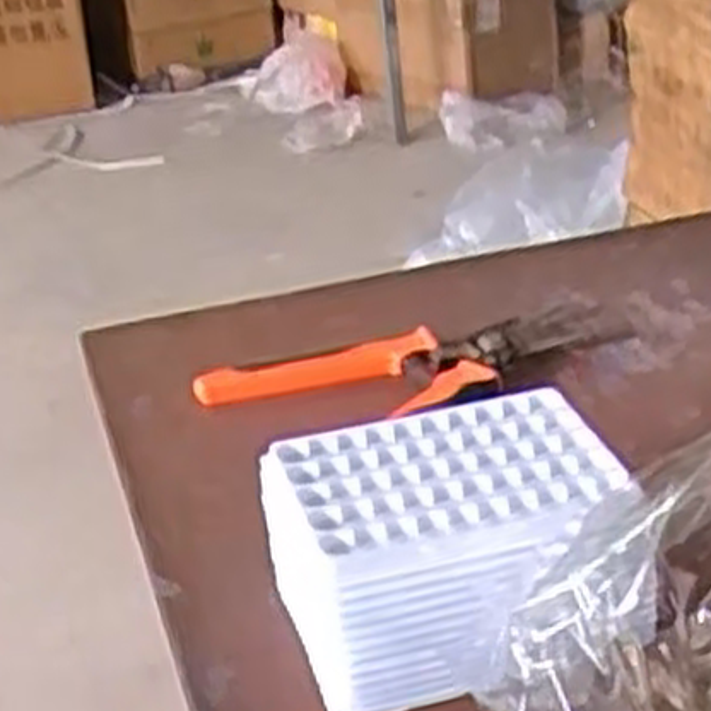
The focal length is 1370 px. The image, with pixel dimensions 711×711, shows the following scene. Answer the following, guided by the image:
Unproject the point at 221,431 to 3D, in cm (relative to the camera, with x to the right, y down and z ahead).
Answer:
(-6.7, 3.8, 69.1)

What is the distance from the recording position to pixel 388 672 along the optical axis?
1.615 ft

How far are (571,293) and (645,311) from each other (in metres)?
0.050

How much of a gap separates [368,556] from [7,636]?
1.447 m

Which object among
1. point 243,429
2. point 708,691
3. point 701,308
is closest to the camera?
point 708,691

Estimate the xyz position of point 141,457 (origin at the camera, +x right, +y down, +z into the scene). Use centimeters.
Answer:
(-10.7, 5.1, 69.1)

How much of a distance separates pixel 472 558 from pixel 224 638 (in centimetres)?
12.1

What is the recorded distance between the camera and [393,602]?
481 mm

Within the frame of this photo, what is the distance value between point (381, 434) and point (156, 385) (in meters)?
0.259

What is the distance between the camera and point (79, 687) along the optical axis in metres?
1.671

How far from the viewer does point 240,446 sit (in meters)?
0.683

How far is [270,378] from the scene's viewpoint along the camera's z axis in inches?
27.90

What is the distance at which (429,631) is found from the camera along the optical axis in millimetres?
490

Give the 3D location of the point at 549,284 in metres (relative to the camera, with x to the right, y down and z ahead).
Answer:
(0.119, -0.043, 0.834)

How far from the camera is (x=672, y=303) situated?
0.815m

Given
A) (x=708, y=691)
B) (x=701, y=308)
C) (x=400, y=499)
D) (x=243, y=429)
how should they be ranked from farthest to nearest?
(x=701, y=308) → (x=243, y=429) → (x=400, y=499) → (x=708, y=691)

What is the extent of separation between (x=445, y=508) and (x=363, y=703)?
0.251 ft

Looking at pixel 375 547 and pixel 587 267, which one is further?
pixel 587 267

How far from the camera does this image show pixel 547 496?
508 mm

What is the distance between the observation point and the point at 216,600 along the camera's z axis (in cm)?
56.9

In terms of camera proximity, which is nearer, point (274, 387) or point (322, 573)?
point (322, 573)

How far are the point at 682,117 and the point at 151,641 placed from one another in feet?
3.005
